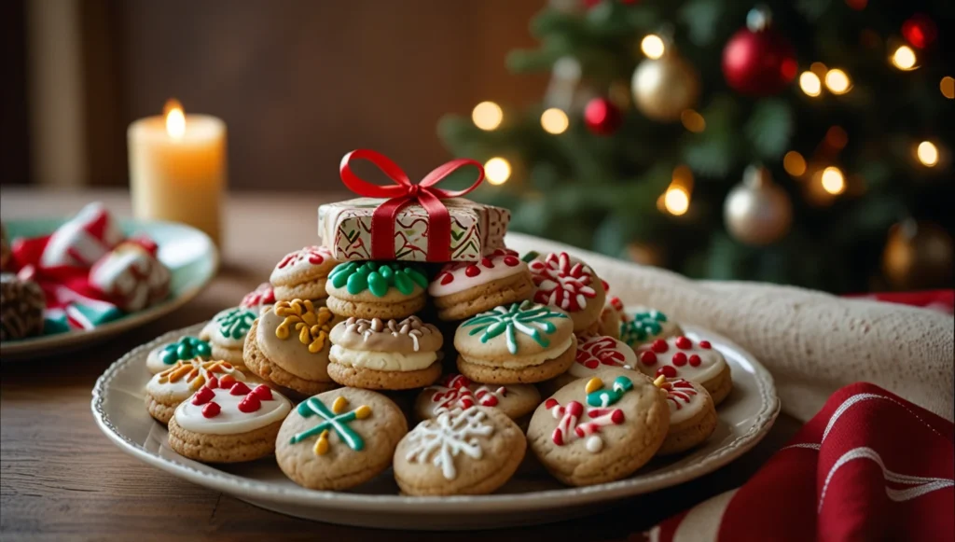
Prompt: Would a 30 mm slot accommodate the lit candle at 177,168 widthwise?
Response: No.

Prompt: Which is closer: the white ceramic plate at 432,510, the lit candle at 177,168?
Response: white ceramic plate

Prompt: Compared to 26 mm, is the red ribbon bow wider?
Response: Yes.

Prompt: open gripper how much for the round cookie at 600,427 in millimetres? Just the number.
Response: 60

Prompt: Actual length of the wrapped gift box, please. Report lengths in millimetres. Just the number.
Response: 87

